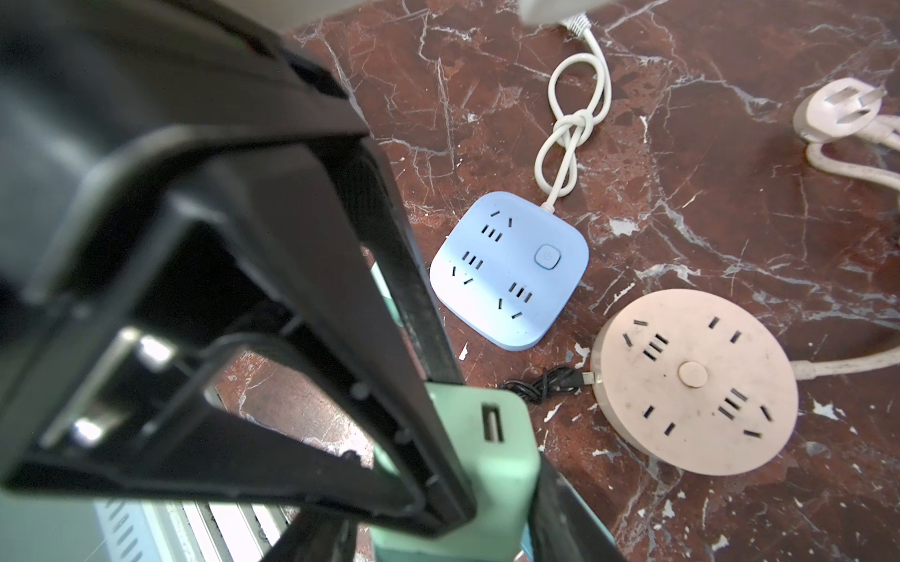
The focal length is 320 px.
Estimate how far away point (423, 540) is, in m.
0.08
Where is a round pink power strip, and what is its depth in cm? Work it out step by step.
Pixel: (695, 387)
Edge pixels: (661, 459), (730, 302)
Apparent span = sqrt((730 - 661)**2 + (459 - 302)**2) = 171 px
Real span ~ 10.0 cm
Depth = focal length * real span / apparent span = 320 * 10.0 / 171 = 18.7 cm
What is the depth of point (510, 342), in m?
0.22
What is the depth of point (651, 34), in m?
0.30
